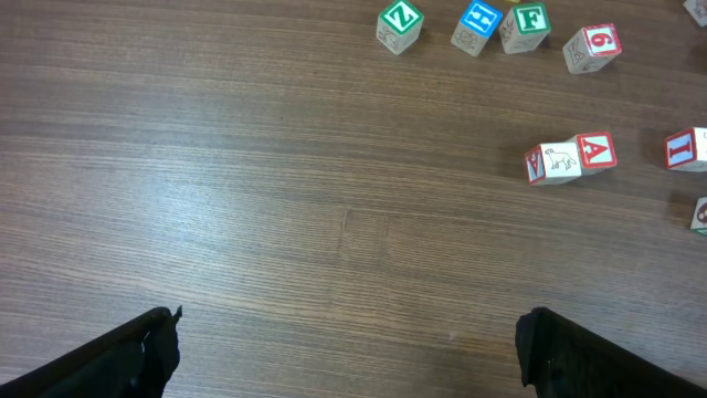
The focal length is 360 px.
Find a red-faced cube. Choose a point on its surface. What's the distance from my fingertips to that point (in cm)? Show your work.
Where the fingertips would meet: at (351, 326), depth ≈ 9.5 cm
Red-faced cube: at (686, 144), depth ≈ 30.0 cm
Ahead = object depth - fingertip depth = 30.0 - 9.5 = 20.5 cm
Right of the fingertips ≈ 28.1 cm
Down from the fingertips ≈ -8.1 cm
Straight-line distance = sqrt(ahead^2 + right^2 + down^2) = sqrt(20.5^2 + 28.1^2 + (-8.1)^2) = 35.7 cm
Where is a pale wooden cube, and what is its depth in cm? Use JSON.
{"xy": [554, 167], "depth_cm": 28.9}
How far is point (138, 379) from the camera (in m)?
0.079
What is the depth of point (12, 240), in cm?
30.7
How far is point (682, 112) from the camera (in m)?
0.331
